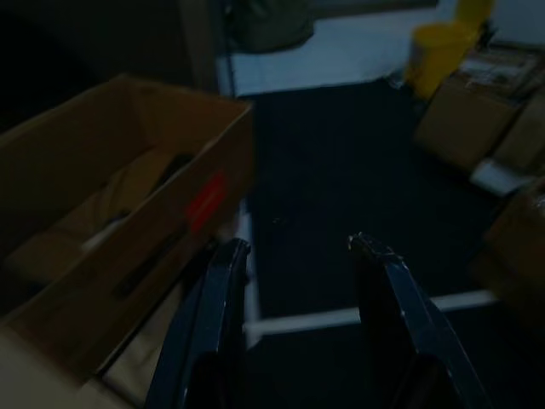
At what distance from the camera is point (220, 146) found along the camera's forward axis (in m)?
0.493

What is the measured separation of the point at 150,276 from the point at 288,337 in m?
0.486

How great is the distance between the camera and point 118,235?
14.45 inches

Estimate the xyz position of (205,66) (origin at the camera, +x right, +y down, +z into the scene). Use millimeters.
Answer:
(-157, -306, 785)

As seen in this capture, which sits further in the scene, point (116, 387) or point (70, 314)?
point (116, 387)

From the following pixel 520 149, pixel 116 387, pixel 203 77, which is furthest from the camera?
pixel 520 149

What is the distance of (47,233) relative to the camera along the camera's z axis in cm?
59.7

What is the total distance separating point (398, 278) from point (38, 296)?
0.331 metres

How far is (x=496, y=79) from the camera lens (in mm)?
1031

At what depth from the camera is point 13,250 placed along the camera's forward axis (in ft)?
1.847

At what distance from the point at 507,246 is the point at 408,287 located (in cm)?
86.9

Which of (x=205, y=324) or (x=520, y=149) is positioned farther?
(x=520, y=149)

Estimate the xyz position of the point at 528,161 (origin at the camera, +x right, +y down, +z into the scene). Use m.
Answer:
(0.713, -0.115, 0.974)

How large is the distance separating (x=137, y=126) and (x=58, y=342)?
0.480m

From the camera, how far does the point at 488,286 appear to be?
883 mm

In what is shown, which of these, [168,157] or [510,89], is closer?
[168,157]

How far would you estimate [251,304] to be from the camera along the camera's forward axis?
0.891 meters

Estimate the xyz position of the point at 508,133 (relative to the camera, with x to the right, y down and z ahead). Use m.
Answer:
(0.684, -0.202, 1.013)

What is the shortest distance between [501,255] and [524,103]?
0.475 m

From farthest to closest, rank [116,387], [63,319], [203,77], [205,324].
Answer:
[203,77]
[116,387]
[63,319]
[205,324]

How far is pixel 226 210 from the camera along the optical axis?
58.0cm

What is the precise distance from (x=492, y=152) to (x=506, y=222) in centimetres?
37.6

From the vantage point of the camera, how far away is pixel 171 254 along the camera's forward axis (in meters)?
0.471
